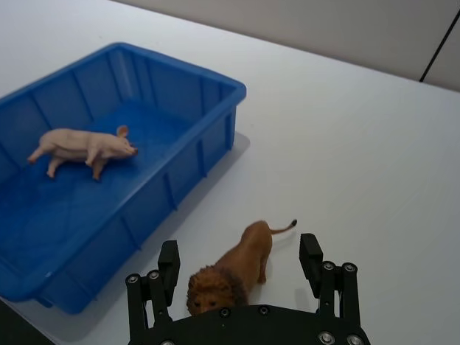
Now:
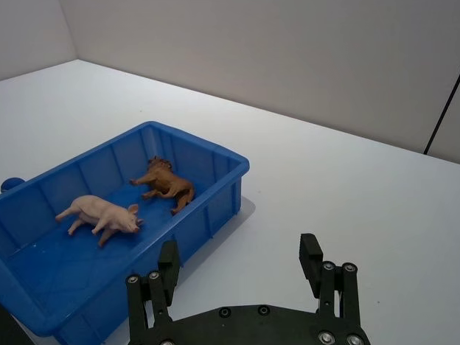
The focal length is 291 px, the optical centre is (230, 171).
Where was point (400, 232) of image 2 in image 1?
[404, 163]
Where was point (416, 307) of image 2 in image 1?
[424, 235]
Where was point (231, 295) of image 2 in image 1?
[233, 236]
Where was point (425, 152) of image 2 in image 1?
[422, 79]
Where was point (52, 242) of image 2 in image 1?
[14, 191]
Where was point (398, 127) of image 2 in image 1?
[396, 53]
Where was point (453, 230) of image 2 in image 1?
[455, 159]
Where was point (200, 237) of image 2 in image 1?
[193, 176]
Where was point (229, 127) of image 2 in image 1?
[210, 54]
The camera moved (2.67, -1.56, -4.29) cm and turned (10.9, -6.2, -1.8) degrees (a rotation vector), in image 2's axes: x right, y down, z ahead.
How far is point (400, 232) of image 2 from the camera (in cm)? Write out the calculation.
Match in image 1: (404, 163)
Lens distortion: small
With the camera's turn undone = (404, 163) rotated by (-10.9, 6.2, 1.8) degrees = (452, 227)
Shift in x = 452 - 400 = 52 px
Pixels from centre = 452 - 230 = 222 px
Depth = (focal length · move right - pixels from centre · move ahead) / shift = (291 · 2.67 - 222 · (-4.29)) / 52 = (776.97 - (-952.38)) / 52 = 1729.35 / 52 = 33.3 cm
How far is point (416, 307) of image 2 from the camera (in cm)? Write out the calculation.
Match in image 1: (424, 235)
Lens distortion: small
With the camera's turn undone = (424, 235) rotated by (-10.9, 6.2, 1.8) degrees = (486, 313)
Shift in x = 486 - 416 = 70 px
Pixels from centre = 486 - 230 = 256 px
Depth = (focal length · move right - pixels from centre · move ahead) / shift = (291 · 2.67 - 256 · (-4.29)) / 70 = (776.97 - (-1098.24)) / 70 = 1875.21 / 70 = 26.8 cm
